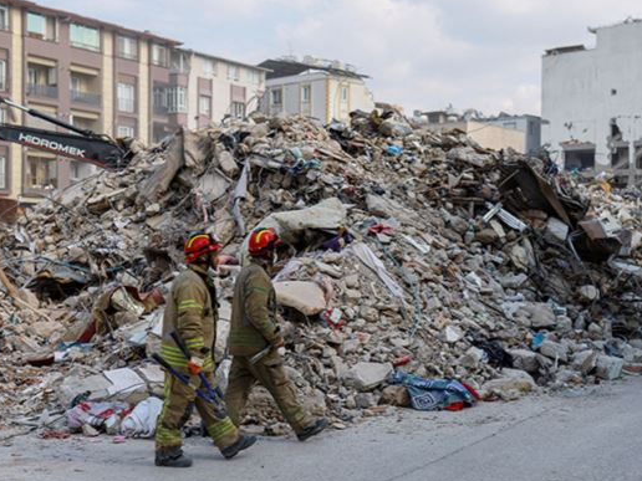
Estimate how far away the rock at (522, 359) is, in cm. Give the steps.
Opposite edges: (508, 353), (540, 366)
Physical size ≈ 40.3 cm
Size in the image = √((540 - 508)² + (366 - 353)²) = 35 px
Focal length ≈ 900 px
Distance from the camera = focal length × physical size / size in the image = 900 × 40.3 / 35 = 1036.3 cm
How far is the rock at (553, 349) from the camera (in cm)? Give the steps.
Opposite edges: (539, 347), (568, 355)
Physical size ≈ 37.7 cm
Size in the image = √((568 - 539)² + (355 - 347)²) = 30 px
Distance from the camera = focal length × physical size / size in the image = 900 × 37.7 / 30 = 1131.0 cm
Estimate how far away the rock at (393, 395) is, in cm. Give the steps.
Opposite edges: (379, 396), (409, 396)
Physical size ≈ 30.3 cm
Size in the image = 409 - 379 = 30 px
Distance from the camera = focal length × physical size / size in the image = 900 × 30.3 / 30 = 909.0 cm
